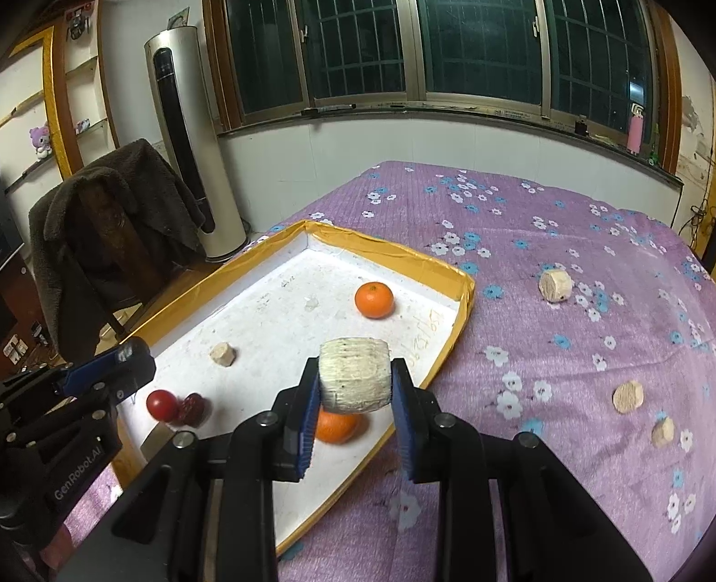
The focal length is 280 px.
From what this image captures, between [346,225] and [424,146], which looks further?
[424,146]

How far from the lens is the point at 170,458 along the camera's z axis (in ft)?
0.17

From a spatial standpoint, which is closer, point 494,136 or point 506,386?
point 506,386

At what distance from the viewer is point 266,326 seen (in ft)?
0.84

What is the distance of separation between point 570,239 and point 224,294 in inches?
18.95

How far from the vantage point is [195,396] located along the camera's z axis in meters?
0.18

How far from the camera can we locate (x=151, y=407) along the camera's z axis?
16.3cm

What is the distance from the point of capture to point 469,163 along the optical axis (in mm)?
1080

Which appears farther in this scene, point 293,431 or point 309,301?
point 309,301

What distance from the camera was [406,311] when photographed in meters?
0.26

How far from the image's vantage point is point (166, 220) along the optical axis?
0.77 meters

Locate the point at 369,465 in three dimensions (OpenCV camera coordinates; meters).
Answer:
(0.008, 0.111, 0.154)

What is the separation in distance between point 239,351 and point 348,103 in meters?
1.47

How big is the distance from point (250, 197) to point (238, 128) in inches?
20.69

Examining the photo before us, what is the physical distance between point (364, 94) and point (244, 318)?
55.86 inches

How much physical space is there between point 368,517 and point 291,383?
0.12 metres

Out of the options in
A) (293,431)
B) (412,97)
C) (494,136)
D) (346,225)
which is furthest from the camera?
(412,97)

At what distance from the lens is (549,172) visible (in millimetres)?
910

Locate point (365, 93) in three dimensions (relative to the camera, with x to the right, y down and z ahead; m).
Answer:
(0.043, -1.036, 1.215)

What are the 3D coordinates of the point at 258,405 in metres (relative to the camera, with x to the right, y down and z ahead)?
(-0.076, 0.088, 0.194)

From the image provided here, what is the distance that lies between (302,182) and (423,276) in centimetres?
150.1

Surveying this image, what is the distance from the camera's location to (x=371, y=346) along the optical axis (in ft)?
0.36

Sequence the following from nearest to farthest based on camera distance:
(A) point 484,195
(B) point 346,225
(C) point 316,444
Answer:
(C) point 316,444
(B) point 346,225
(A) point 484,195
